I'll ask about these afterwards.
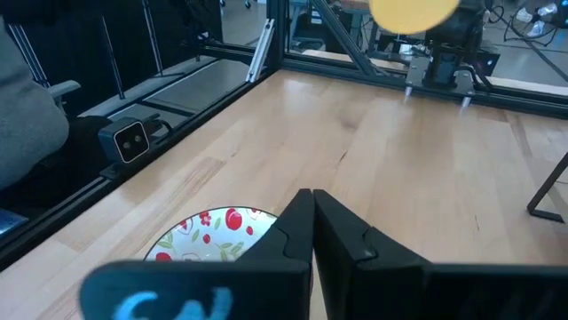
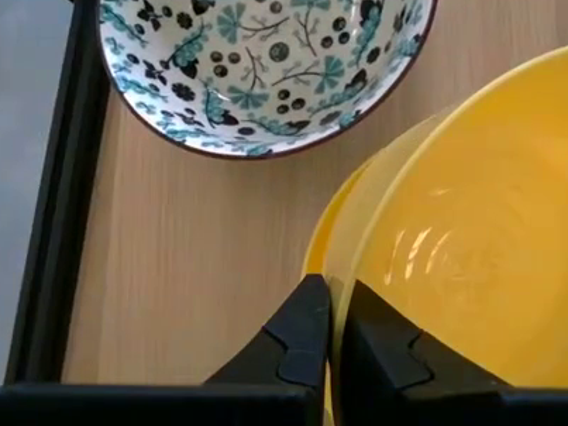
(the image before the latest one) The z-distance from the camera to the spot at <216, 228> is 0.261 metres.
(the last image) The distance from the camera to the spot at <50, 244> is 0.227 metres.
